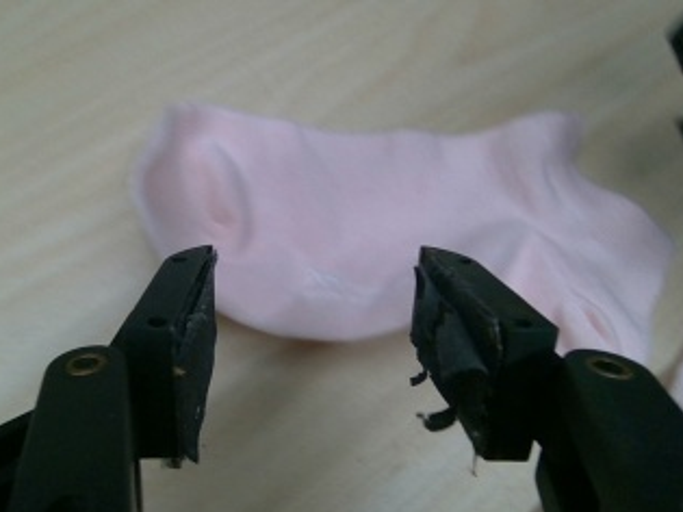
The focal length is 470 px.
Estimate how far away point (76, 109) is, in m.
0.168
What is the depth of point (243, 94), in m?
0.176
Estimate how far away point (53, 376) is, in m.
0.065
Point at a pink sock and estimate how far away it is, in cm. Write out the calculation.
Location: (317, 207)
Edges: (140, 208), (666, 240)
Apparent size = sqrt((666 - 140)^2 + (240 - 208)^2) = 527 px
True size ≈ 18.6 cm
Distance = focal length * true size / apparent size = 470 * 18.6 / 527 = 16.6 cm
